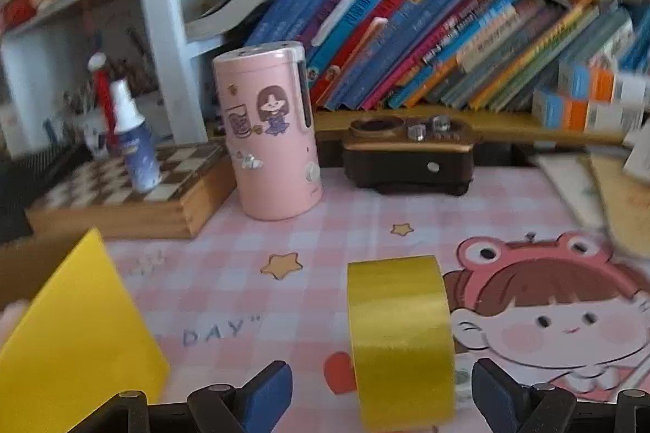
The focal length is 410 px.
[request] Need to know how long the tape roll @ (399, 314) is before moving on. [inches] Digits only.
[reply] 3.1
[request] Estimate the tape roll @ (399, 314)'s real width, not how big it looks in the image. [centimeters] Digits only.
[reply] 4.1
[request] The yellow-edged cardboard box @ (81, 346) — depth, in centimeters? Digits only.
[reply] 15.9
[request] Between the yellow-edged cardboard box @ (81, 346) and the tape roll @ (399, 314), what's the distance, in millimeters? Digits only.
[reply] 156
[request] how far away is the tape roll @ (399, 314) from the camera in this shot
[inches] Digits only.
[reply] 6.6
